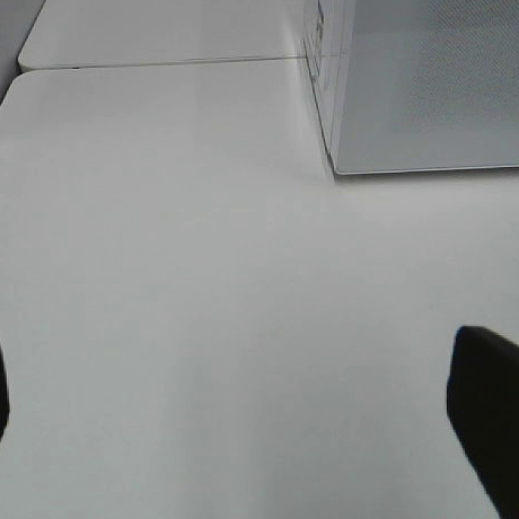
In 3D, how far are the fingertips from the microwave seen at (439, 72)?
40.2 cm
